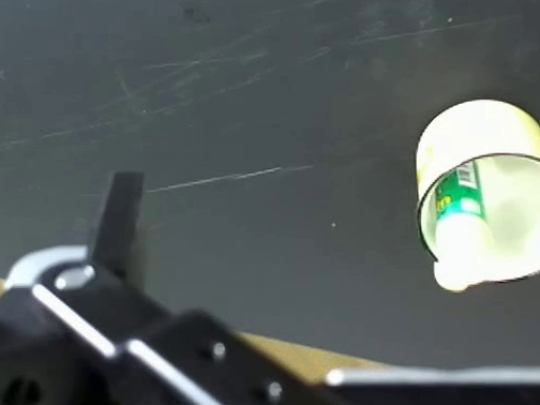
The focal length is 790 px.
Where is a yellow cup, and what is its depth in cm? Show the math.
Position in the image: (478, 129)
Edge pixels: (474, 99), (511, 280)
Span in the image = √((511 − 474)² + (280 − 99)²) = 185 px
True span ≈ 11.8 cm
Distance = focal length × true span ÷ span in the image = 790 × 11.8 ÷ 185 = 50.4 cm
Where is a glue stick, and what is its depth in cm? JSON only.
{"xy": [460, 206], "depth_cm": 47.6}
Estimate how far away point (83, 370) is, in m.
0.110
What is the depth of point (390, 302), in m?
0.626
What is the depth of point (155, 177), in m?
0.608
